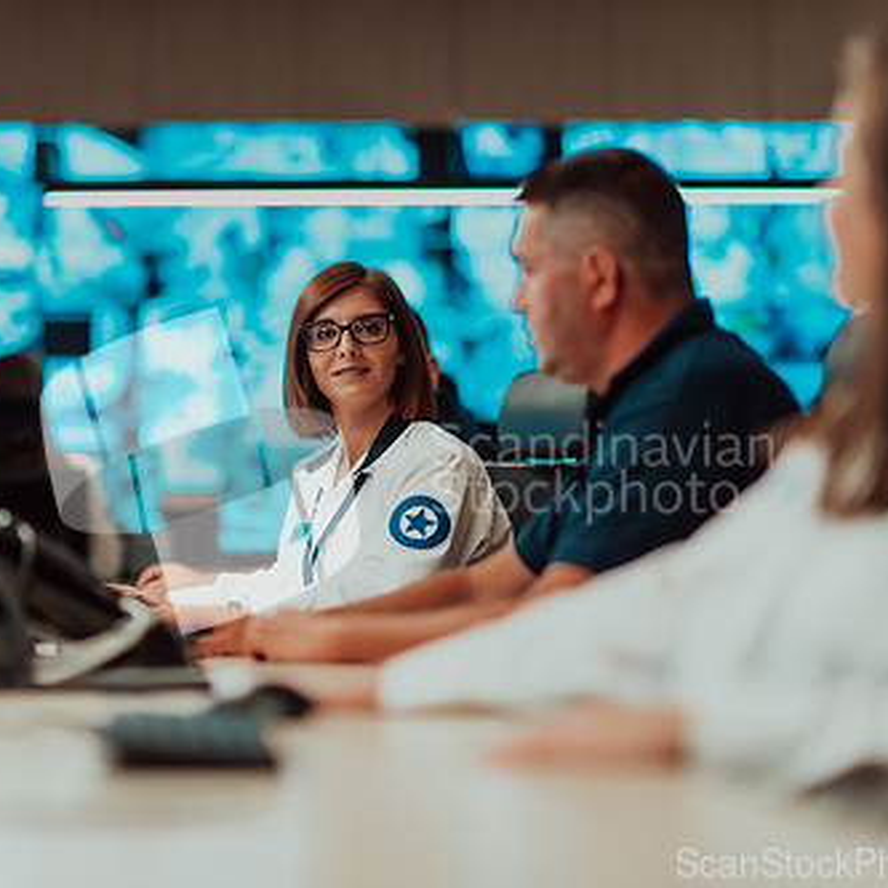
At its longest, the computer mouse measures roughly 0.1 metres.
